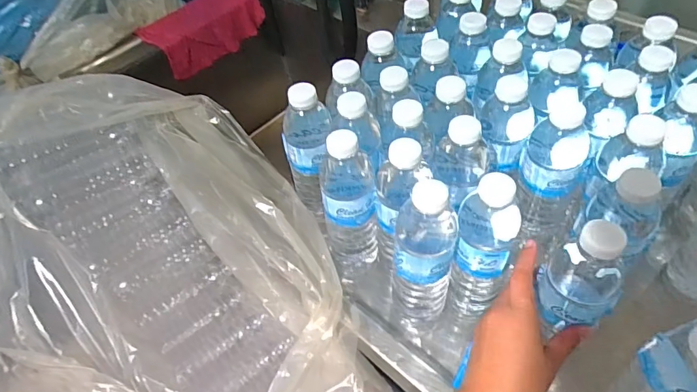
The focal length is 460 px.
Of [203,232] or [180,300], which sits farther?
[180,300]

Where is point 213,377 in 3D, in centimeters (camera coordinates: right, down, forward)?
(-21.8, 29.3, 74.2)

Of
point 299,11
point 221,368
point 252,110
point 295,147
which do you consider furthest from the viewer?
point 252,110

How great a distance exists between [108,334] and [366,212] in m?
0.357

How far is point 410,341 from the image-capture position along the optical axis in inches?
20.36

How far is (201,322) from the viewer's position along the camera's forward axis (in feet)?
2.560

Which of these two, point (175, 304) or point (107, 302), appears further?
point (175, 304)

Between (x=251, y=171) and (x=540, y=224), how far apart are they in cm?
38.5

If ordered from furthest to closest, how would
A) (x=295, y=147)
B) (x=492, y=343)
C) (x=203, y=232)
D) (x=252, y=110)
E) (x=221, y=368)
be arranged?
(x=252, y=110) → (x=221, y=368) → (x=203, y=232) → (x=295, y=147) → (x=492, y=343)

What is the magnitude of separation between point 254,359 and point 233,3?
808 mm

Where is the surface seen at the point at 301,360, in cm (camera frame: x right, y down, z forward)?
(-5.1, 17.8, 49.8)

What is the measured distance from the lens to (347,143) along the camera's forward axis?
0.459 m

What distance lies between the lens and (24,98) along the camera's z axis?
24.26 inches

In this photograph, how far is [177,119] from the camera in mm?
697

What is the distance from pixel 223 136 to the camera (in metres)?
0.680

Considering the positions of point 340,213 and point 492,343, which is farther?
point 340,213

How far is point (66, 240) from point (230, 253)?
311 mm

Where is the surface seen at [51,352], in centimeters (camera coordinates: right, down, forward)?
(-36.6, 19.3, 56.7)

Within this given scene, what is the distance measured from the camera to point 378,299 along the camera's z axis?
603 millimetres

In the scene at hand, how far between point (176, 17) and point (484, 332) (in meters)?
0.986

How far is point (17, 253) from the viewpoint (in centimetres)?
56.3

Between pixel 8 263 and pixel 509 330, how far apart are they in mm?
581

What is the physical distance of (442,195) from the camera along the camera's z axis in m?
0.406
